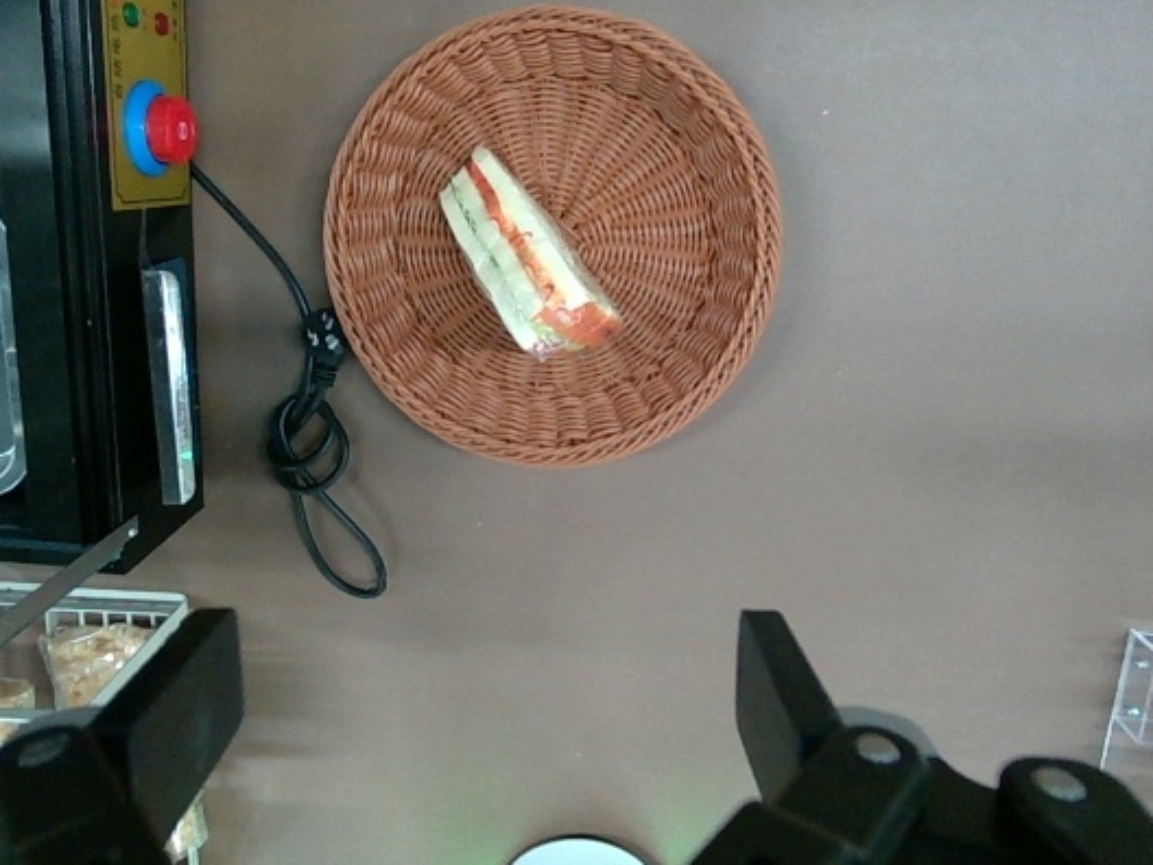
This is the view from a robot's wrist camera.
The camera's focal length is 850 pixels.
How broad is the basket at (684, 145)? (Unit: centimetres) About 29.2 centimetres across.
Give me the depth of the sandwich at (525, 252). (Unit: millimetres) About 496 millimetres from the camera.
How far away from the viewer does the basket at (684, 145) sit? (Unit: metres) The basket at (684, 145) sits about 0.560 metres away.
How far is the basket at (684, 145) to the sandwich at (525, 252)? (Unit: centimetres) Roughly 14.4 centimetres.
